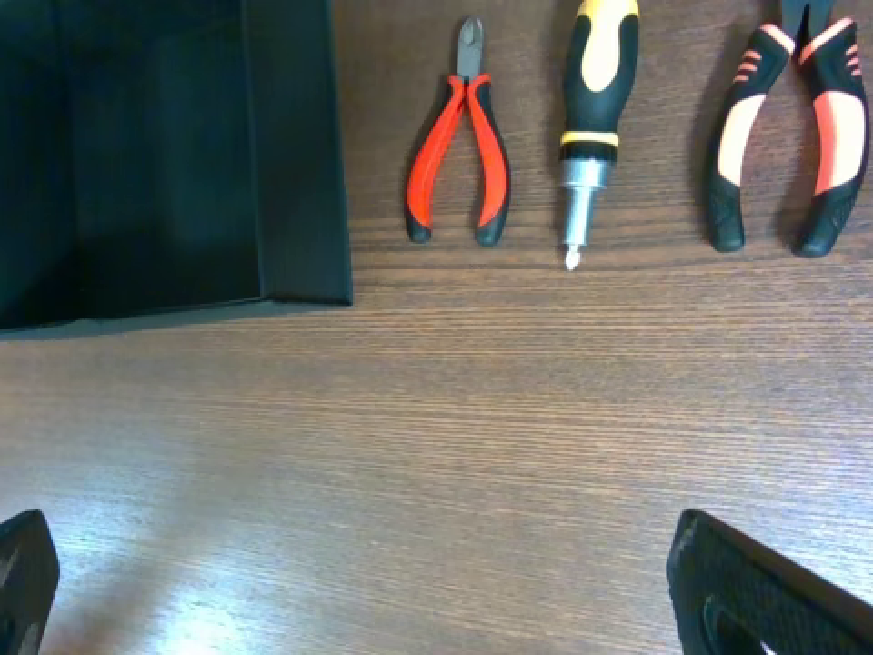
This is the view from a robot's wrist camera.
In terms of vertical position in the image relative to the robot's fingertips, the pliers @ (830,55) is further up.
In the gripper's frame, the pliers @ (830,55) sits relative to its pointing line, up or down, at 7.2 cm up.
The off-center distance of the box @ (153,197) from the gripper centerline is 13.9 cm left.
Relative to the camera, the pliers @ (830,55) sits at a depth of 22.7 cm.
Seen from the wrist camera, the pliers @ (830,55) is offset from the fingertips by 17.8 cm right.
